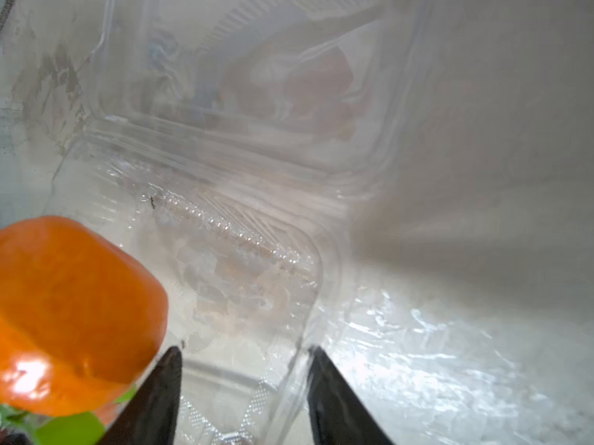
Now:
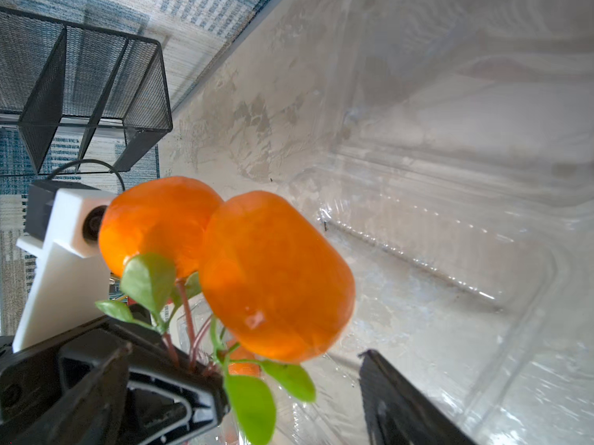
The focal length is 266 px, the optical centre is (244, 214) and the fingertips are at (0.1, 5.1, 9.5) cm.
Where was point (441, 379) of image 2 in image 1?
[274, 362]
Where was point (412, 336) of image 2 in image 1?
[248, 320]
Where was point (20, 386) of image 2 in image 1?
out of view
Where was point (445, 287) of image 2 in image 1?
[269, 258]
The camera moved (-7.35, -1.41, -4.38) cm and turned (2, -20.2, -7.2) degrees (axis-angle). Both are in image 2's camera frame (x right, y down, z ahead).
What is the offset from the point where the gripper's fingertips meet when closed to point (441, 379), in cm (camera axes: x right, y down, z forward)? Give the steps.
Match in image 1: (274, 362)
Lens distortion: small
With the camera's turn undone = (274, 362) rotated by (-2, 20.2, 7.2) degrees = (356, 399)
Shift in x = 356 - 441 = -85 px
Pixels from centre = 356 - 244 = 112 px
Depth = (focal length * move right - pixels from centre * move ahead) / shift = (266 * (-7.35) - 112 * (-4.38)) / (-85) = (-1955.1 - (-490.56)) / (-85) = -1464.54 / (-85) = 17.2 cm
Right of the camera ~ 12.8 cm
Down from the camera ~ 10.0 cm
Offset = (right, down, depth) - fingertips = (12.8, 10.0, 17.2) - (0.1, 5.1, 9.5) = (12.7, 4.9, 7.7) cm
Between the fingers? no
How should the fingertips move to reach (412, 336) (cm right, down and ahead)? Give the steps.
Match in image 1: (248, 320)
Lens distortion: small
With the camera's turn undone = (248, 320) rotated by (-2, 20.2, 7.2) degrees = (331, 344)
Shift in x = 331 - 412 = -81 px
Pixels from centre = 331 - 244 = 87 px
Depth = (focal length * move right - pixels from centre * move ahead) / shift = (266 * (-7.35) - 87 * (-4.38)) / (-81) = (-1955.1 - (-381.06)) / (-81) = -1574.04 / (-81) = 19.4 cm
Right of the camera ~ 12.3 cm
Down from the camera ~ 8.4 cm
Offset = (right, down, depth) - fingertips = (12.3, 8.4, 19.4) - (0.1, 5.1, 9.5) = (12.2, 3.3, 9.9) cm
Between the fingers? no
